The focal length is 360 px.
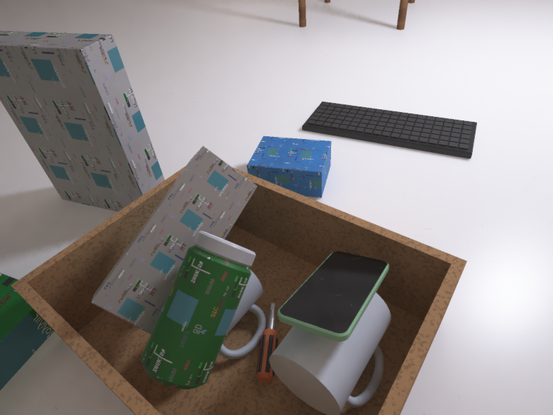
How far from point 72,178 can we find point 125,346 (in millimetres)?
345

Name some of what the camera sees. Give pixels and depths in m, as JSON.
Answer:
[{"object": "box", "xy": [79, 115], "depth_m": 0.534}, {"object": "mug", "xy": [333, 362], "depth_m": 0.334}, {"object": "jar", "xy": [198, 312], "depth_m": 0.317}]

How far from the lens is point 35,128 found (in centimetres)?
59.1

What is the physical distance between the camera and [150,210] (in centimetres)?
51.2

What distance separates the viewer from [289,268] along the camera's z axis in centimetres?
53.8

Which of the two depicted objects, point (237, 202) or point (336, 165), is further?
point (336, 165)

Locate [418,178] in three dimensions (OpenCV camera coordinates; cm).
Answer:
(26.7, -5.5, 67.6)

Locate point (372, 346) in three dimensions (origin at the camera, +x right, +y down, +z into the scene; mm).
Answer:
(99, 142, 367)

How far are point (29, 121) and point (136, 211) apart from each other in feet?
0.891

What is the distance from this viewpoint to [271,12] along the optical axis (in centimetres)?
165.9

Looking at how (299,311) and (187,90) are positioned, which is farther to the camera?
(187,90)

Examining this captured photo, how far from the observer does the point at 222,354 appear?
426 mm

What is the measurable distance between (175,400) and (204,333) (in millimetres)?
150

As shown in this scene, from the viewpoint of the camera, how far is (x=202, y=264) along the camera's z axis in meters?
0.323

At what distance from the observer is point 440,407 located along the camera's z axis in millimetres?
385

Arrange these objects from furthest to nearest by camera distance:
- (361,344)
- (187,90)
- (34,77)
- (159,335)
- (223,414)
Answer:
(187,90)
(34,77)
(223,414)
(361,344)
(159,335)

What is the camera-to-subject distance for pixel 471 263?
1.711 feet

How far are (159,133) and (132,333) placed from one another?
1.793 ft
